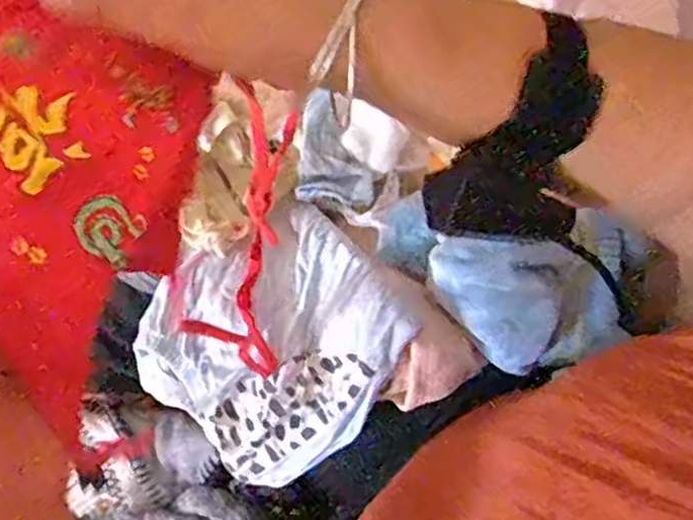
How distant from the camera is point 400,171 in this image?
0.50 m

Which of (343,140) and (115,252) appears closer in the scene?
(115,252)

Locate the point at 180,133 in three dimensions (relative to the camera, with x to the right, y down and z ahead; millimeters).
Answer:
(-67, -51, 291)

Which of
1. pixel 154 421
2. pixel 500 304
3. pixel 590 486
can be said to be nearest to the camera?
pixel 590 486

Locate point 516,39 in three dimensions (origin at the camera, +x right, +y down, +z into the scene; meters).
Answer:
(0.074, -0.095, 0.319)

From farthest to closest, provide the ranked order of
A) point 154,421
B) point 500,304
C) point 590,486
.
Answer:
point 154,421 → point 500,304 → point 590,486

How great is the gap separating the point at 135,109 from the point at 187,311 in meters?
0.22

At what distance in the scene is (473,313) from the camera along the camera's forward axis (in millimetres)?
451

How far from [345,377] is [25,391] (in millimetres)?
226

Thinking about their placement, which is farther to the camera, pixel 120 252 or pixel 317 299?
pixel 317 299

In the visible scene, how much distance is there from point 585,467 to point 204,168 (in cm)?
33.4

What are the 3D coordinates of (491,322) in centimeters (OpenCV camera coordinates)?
(8.9, 3.8, 45.2)

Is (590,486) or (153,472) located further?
(153,472)

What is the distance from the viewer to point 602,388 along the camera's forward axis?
295 millimetres

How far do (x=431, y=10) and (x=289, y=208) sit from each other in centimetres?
21.2

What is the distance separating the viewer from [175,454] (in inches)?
22.17

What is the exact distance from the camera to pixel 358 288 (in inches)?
17.82

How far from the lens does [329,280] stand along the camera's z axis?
478 millimetres

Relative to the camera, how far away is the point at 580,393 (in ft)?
0.98

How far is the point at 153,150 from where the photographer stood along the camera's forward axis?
11.11 inches

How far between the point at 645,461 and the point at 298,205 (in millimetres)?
303

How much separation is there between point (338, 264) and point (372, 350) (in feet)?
0.23

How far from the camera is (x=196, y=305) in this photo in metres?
0.48
